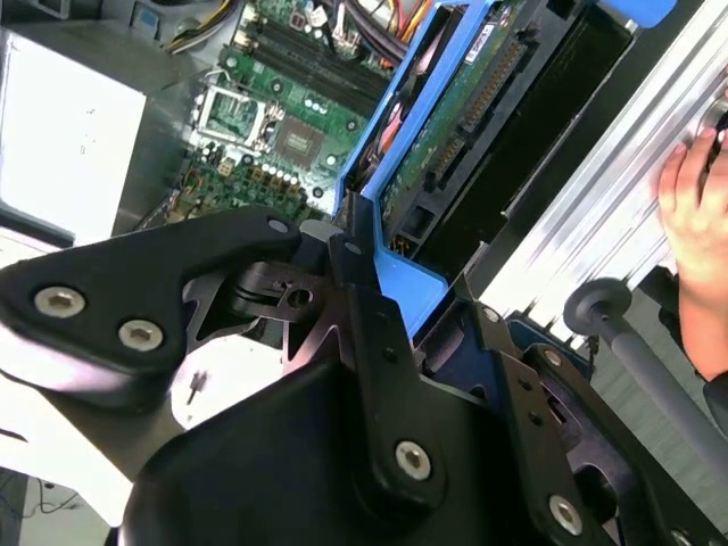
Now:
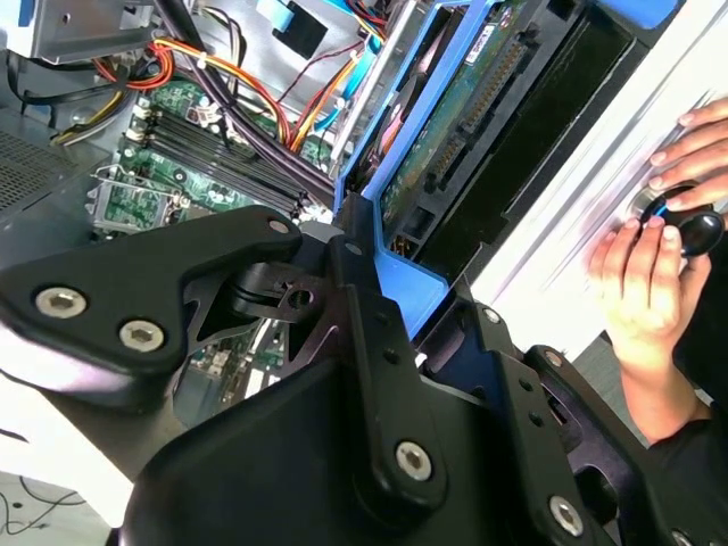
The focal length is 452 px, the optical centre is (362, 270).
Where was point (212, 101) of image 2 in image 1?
[317, 6]
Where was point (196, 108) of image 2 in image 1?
[300, 13]
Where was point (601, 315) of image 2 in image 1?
[669, 233]
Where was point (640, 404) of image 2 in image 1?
[699, 332]
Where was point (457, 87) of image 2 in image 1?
moved
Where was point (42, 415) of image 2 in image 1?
on the gripper
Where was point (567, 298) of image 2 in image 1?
[634, 218]
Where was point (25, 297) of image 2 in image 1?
on the gripper
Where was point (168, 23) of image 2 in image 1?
out of view
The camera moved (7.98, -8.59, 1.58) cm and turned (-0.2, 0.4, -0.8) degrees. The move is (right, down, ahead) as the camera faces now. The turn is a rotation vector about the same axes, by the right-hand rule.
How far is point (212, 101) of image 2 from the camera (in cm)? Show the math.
In image 1: (317, 6)
Lens distortion: small
With the camera's turn undone = (317, 6) rotated by (0.2, -0.4, 0.8) degrees = (317, 3)
Disparity in x = 317 - 212 = 105 px
Pixels from centre = 317 - 362 = -45 px
Depth = (focal length · move right - pixels from centre · move ahead) / disparity = (452 · 7.98 - (-45) · 1.58) / 105 = (3606.96 - (-71.1)) / 105 = 3678.06 / 105 = 35.0 cm
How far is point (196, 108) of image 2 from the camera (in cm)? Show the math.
In image 1: (300, 13)
Lens distortion: small
With the camera's turn undone = (300, 13) rotated by (0.2, -0.4, 0.8) degrees = (300, 10)
Disparity in x = 300 - 196 = 104 px
Pixels from centre = 300 - 362 = -62 px
Depth = (focal length · move right - pixels from centre · move ahead) / disparity = (452 · 7.98 - (-62) · 1.58) / 104 = (3606.96 - (-97.96)) / 104 = 3704.92 / 104 = 35.6 cm
